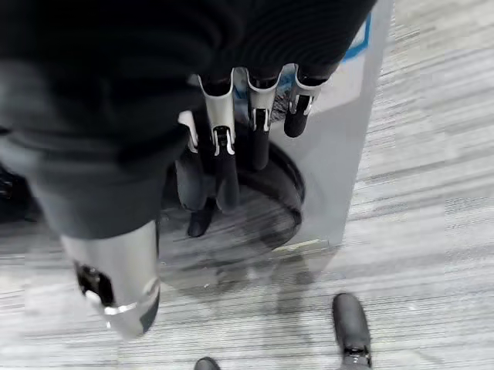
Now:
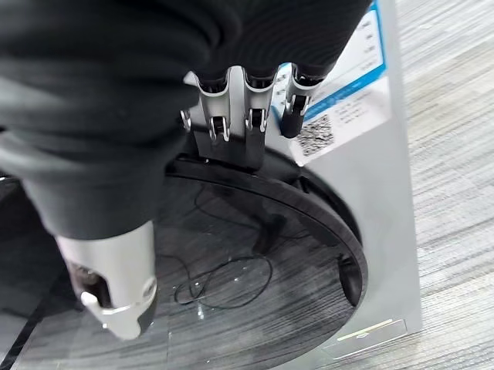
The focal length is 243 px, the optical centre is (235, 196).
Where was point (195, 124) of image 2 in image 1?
hidden
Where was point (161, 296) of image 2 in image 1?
hidden
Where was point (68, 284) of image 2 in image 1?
[14, 219]
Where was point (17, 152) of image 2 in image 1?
on the gripper
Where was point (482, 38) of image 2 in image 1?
out of view
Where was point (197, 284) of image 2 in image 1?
hidden
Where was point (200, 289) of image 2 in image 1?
hidden
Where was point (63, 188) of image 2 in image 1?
on the gripper
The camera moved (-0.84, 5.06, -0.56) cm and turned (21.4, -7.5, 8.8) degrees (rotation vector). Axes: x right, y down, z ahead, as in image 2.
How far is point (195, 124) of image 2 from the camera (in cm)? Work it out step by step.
Match in image 1: hidden, so can't triangulate
Depth ≈ 15.5 cm
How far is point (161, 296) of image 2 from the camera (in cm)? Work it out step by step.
Match in image 1: hidden, so can't triangulate
Depth ≈ 24.5 cm
